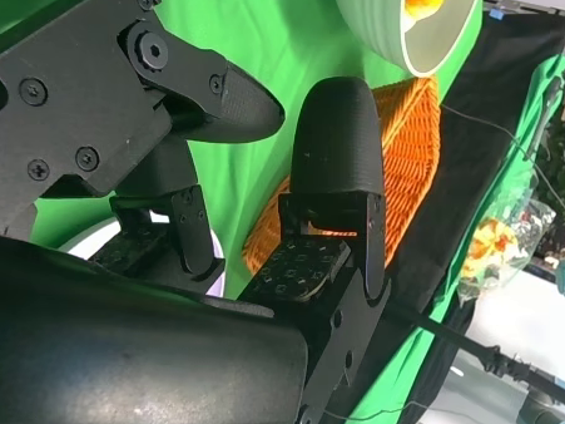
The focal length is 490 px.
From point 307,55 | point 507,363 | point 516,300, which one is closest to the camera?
point 307,55

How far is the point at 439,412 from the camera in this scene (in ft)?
5.42

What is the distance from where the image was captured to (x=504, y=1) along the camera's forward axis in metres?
1.13

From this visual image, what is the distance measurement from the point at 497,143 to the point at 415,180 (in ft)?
1.69

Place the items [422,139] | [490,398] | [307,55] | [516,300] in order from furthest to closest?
1. [516,300]
2. [490,398]
3. [422,139]
4. [307,55]

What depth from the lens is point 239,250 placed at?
45.4 cm

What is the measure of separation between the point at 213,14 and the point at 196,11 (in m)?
0.02

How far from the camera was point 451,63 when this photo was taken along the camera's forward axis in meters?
0.69

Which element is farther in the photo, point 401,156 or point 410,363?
point 410,363

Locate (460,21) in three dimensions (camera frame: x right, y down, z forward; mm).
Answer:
(165, -176, 444)

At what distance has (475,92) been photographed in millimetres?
1059

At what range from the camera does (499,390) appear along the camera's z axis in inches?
56.94

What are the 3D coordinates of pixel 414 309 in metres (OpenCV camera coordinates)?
(0.246, 0.181, 0.892)

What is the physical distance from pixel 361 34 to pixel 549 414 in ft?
4.10

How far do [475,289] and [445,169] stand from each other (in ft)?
0.88

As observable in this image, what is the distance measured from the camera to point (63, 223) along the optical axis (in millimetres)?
289

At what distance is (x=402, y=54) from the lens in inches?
14.18

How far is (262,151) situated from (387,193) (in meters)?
0.22

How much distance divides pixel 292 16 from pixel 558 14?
97.4cm

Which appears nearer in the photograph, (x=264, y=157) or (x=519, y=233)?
(x=264, y=157)

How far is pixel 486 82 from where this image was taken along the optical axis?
3.478 ft

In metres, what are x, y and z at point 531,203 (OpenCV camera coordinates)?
(0.516, -0.017, 0.974)

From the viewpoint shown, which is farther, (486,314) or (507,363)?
(486,314)
